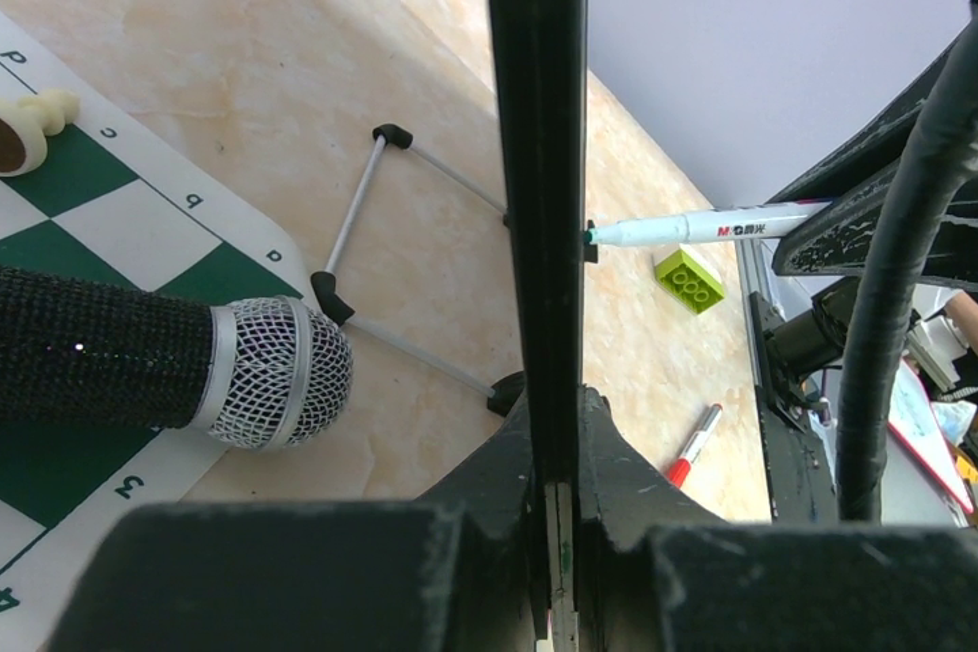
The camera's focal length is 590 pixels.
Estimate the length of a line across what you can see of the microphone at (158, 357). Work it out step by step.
True size ≈ 3.7 cm
Edges: (150, 426), (165, 297)
Apparent size = sqrt((165 - 150)^2 + (426 - 297)^2) = 130 px
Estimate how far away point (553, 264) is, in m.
0.063
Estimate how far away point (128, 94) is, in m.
0.243
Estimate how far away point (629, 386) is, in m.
0.412
